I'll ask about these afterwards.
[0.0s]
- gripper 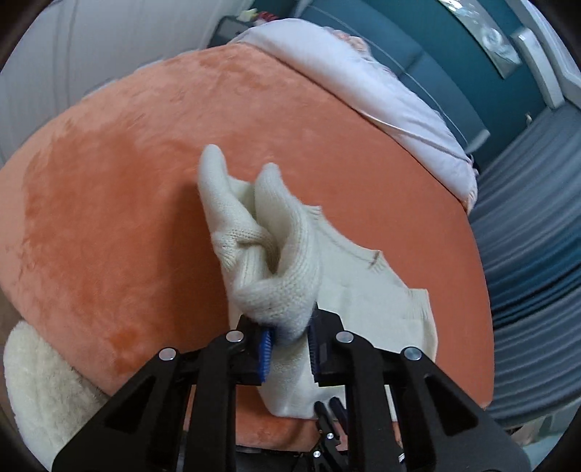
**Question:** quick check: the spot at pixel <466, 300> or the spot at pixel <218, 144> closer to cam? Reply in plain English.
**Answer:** Of the spot at pixel <466, 300> and the spot at pixel <218, 144>, the lower depth value goes to the spot at pixel <218, 144>.

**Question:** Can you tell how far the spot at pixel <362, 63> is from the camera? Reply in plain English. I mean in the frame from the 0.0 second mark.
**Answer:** The spot at pixel <362, 63> is at a depth of 86.7 centimeters.

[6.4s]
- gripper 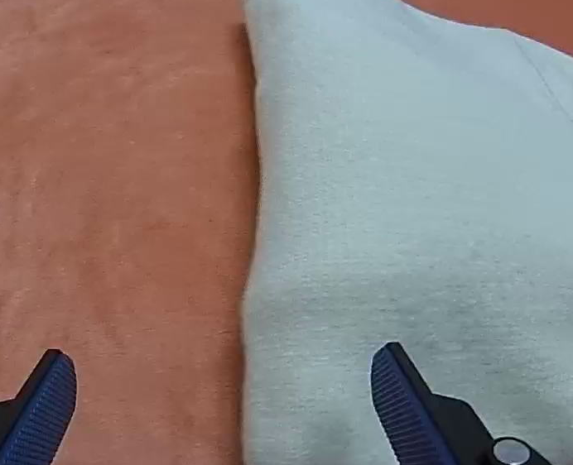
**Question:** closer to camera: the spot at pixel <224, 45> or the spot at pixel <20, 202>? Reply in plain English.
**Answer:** Between the spot at pixel <224, 45> and the spot at pixel <20, 202>, the one closer to the camera is the spot at pixel <20, 202>.

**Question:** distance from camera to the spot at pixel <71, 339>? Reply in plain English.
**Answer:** In camera coordinates, the spot at pixel <71, 339> has a depth of 20.4 centimeters.

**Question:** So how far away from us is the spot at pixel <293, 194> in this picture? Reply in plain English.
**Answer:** The distance from the camera to the spot at pixel <293, 194> is 19.9 centimeters.

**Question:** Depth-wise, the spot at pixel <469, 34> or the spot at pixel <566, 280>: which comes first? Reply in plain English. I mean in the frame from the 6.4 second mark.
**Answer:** Depth-wise, of the spot at pixel <469, 34> and the spot at pixel <566, 280>, the nearer is the spot at pixel <566, 280>.

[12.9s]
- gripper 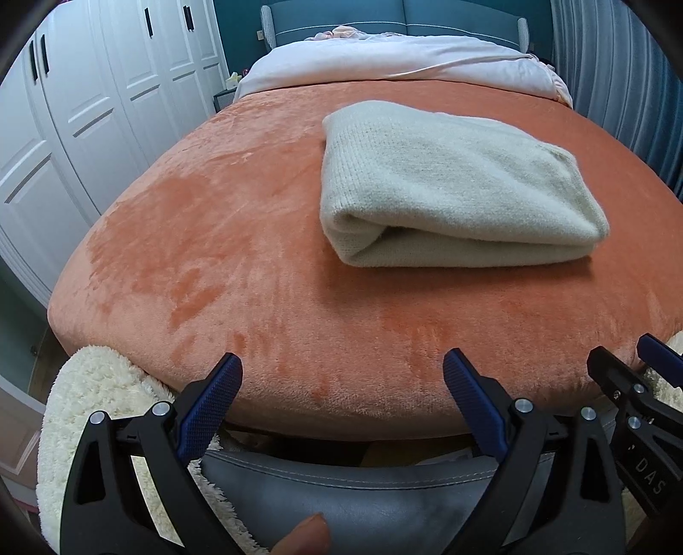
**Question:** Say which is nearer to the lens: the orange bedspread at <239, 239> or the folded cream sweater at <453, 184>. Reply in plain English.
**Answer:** From the camera's viewpoint, the closer of the orange bedspread at <239, 239> and the folded cream sweater at <453, 184> is the folded cream sweater.

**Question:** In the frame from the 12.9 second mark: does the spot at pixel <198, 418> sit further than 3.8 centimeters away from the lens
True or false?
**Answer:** true

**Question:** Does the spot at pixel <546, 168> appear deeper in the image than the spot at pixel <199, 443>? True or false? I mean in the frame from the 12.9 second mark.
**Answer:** true

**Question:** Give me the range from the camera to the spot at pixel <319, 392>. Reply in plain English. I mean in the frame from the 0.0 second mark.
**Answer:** The spot at pixel <319, 392> appears at a camera distance of 19.8 centimeters.

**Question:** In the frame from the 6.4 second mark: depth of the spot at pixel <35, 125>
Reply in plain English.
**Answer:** The spot at pixel <35, 125> sits 25.3 centimeters from the camera.

